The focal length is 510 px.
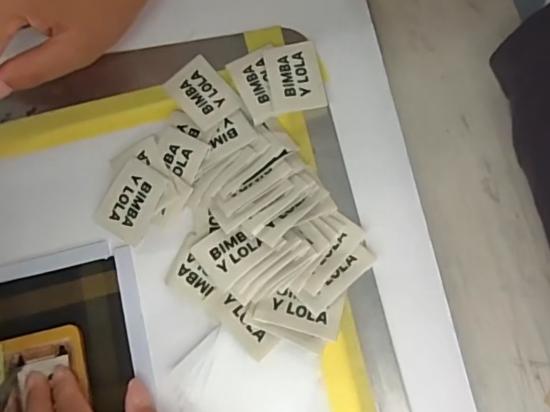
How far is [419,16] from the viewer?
352 millimetres

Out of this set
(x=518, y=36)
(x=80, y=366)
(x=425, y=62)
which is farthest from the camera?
(x=425, y=62)

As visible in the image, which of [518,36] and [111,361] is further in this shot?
[111,361]

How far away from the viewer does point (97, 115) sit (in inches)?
13.27

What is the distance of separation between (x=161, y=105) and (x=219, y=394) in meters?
0.18

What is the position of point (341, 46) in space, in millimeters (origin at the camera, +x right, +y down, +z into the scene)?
(43, -103, 328)

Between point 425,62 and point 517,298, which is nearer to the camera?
point 517,298

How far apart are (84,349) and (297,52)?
0.744ft

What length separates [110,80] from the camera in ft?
1.12

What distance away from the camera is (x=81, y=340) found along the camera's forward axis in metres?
0.31

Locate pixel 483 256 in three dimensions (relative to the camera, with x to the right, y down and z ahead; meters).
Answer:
(0.129, 0.031, 0.314)

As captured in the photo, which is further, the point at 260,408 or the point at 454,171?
the point at 454,171

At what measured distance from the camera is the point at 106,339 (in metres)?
0.31

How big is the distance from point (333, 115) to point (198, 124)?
0.281 ft

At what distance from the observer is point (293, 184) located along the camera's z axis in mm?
301

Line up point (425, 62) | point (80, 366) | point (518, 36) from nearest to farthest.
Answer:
point (518, 36)
point (80, 366)
point (425, 62)

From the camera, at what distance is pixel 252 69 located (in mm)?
329

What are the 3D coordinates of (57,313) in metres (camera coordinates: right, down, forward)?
(-0.134, 0.066, 0.313)

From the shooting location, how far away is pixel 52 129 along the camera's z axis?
0.34 meters

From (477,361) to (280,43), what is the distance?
233 mm

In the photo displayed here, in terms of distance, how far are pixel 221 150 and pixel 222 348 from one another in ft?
0.39

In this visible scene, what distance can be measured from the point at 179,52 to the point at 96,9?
0.214 ft

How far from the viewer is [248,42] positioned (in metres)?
0.34
